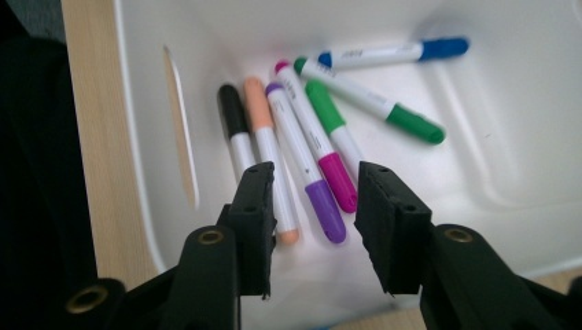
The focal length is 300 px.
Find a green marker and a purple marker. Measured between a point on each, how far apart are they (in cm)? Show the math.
Green marker: pixel (385, 107), depth ≈ 24.3 cm
Purple marker: pixel (317, 191), depth ≈ 22.2 cm
Gap across the image ≈ 8.7 cm
Depth gap = 24.3 - 22.2 = 2.1 cm
Straight-line distance = sqrt(gap across the image^2 + depth gap^2) = sqrt(8.7^2 + 2.1^2) = 8.9 cm
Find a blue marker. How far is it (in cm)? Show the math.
Position in the image: (437, 48)
Edges: (320, 63), (469, 45)
Size in pixels = sqrt((469 - 320)^2 + (63 - 45)^2) = 150 px
Real size ≈ 12.9 cm
Distance = focal length * real size / size in pixels = 300 * 12.9 / 150 = 25.8 cm
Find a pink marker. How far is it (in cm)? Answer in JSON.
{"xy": [328, 158], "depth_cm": 22.5}
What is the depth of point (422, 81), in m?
0.264
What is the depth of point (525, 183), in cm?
23.7
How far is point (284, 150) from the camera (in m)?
0.240
